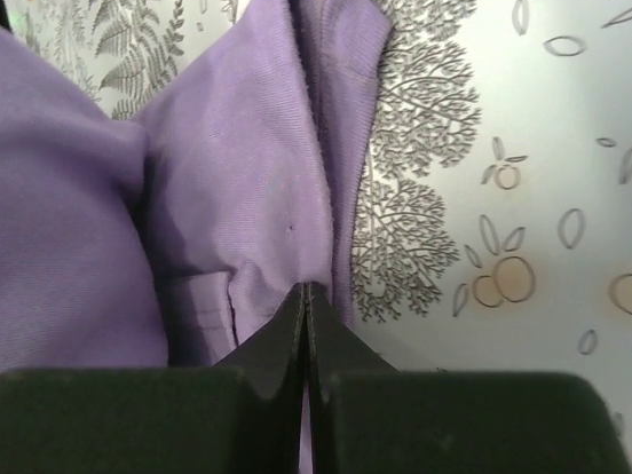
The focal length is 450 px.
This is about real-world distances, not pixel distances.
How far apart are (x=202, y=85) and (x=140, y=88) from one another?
0.070 m

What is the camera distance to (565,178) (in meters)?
0.098

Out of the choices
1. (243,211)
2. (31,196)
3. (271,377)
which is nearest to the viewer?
(271,377)

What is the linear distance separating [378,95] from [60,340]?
0.113m

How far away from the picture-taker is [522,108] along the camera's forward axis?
10.1 cm

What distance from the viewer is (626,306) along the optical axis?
9.3 centimetres

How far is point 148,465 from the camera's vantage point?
0.030 metres

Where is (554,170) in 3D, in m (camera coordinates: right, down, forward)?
(0.052, -0.015, 0.099)

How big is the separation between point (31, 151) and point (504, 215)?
129 millimetres

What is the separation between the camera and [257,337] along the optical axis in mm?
98

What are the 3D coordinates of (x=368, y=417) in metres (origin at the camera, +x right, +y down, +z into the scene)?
(0.004, 0.013, 0.032)

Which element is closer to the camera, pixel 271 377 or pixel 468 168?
pixel 271 377

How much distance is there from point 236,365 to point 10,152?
0.304ft

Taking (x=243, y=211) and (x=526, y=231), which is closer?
(x=526, y=231)

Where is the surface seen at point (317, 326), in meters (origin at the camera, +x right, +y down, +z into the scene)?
(0.000, 0.020, 0.103)

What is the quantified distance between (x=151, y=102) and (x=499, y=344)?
0.537 ft

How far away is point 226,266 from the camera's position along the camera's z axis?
17.0cm

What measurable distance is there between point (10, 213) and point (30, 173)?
1.3cm

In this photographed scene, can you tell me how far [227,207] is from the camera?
16.3 cm

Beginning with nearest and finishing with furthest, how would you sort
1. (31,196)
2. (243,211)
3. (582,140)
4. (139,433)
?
(139,433), (582,140), (31,196), (243,211)

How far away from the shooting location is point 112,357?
0.141 meters

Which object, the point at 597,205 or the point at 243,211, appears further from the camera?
the point at 243,211

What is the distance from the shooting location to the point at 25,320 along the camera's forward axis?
119 mm
